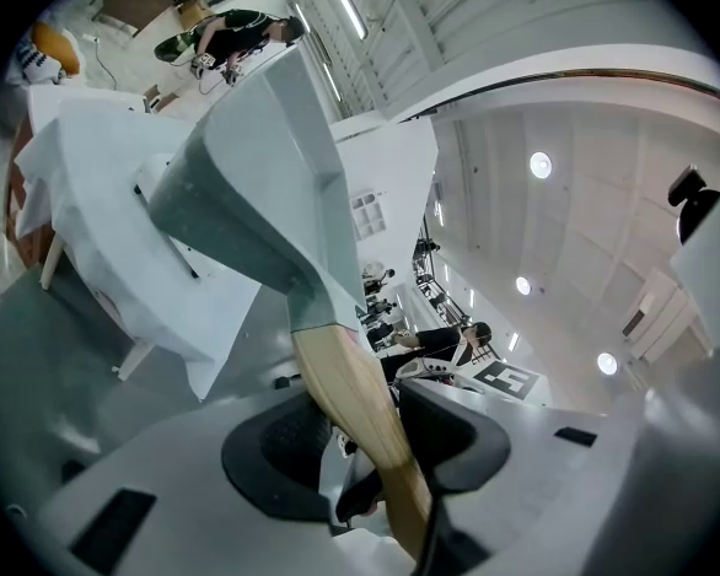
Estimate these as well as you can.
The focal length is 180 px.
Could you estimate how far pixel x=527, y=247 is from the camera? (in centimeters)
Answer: Roughly 456.3 centimeters.
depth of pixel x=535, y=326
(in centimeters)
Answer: Roughly 469.5 centimeters.
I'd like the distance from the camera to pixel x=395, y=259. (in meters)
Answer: Roughly 4.997 meters.
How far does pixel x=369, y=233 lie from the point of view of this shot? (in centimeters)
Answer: Roughly 434.1 centimeters.
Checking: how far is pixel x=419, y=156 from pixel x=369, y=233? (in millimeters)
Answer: Roughly 2173 millimeters.
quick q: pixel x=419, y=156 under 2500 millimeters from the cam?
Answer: No.
